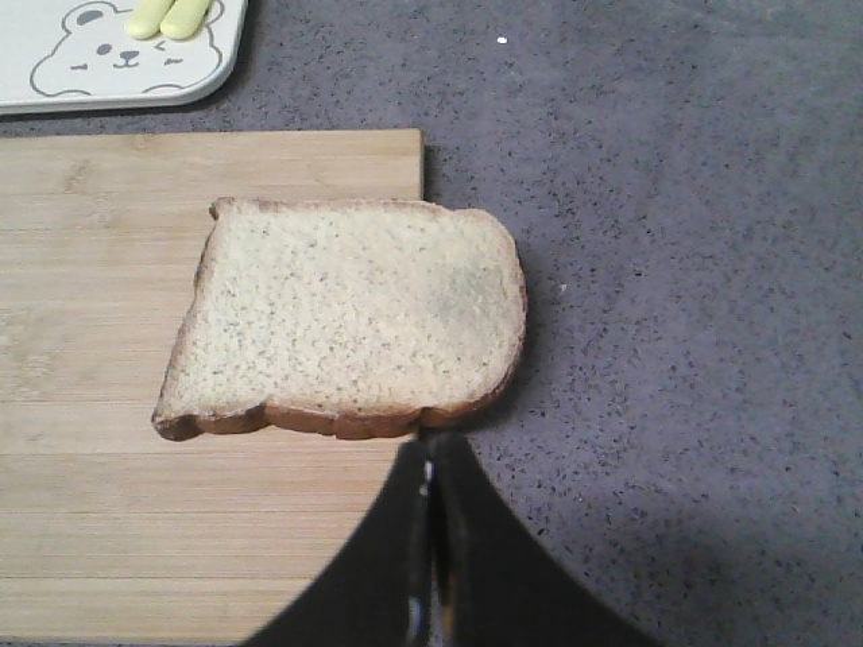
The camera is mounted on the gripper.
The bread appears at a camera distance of 26.7 cm.
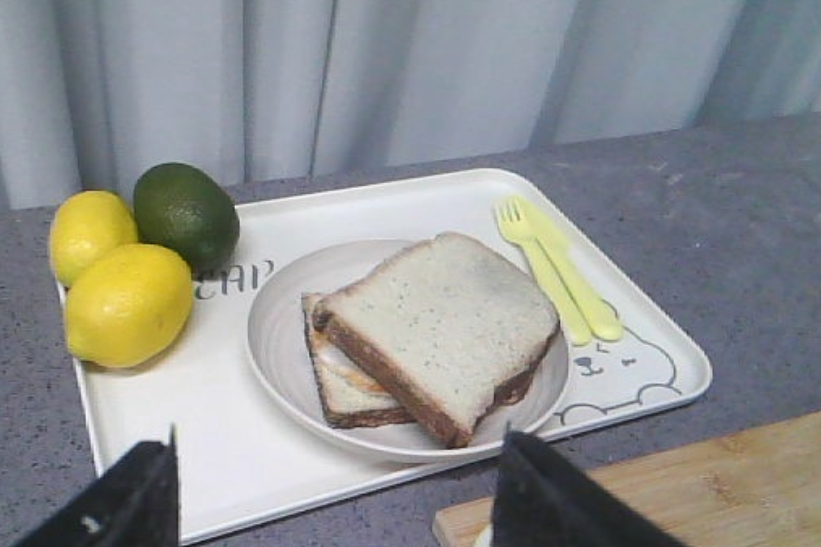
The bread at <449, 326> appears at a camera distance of 45.2 cm.
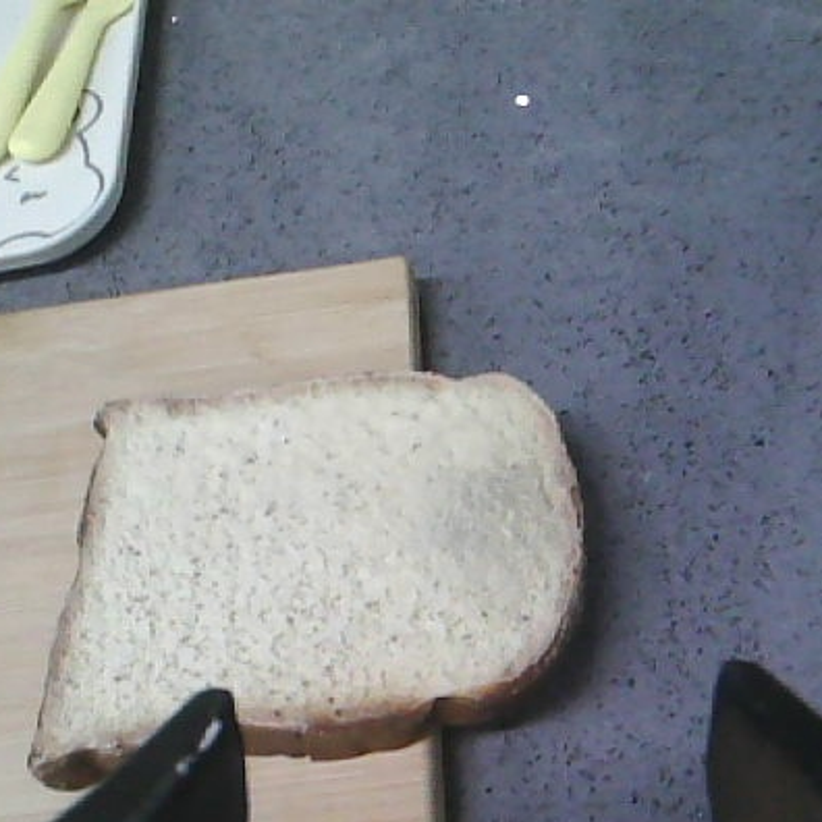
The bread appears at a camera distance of 26.9 cm.
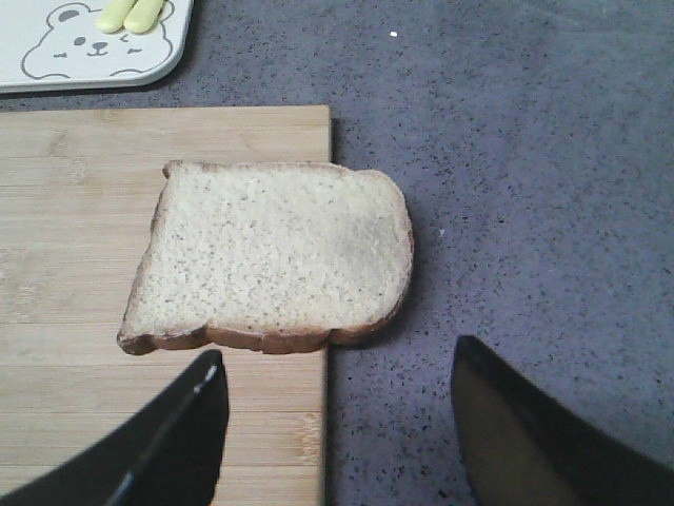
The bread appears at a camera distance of 26.4 cm.
